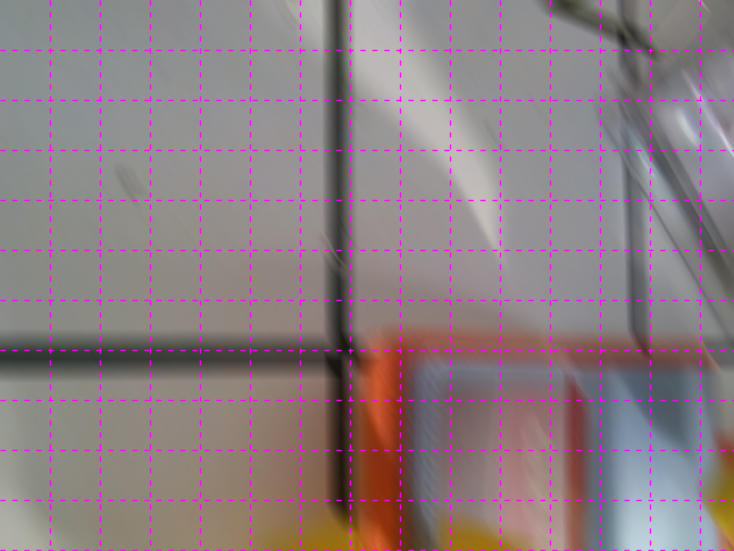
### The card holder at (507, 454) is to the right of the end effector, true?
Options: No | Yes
Yes

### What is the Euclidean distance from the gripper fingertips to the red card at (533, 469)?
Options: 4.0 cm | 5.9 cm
4.0 cm

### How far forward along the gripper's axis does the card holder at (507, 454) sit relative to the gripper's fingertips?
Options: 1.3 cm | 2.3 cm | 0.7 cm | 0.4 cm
2.3 cm

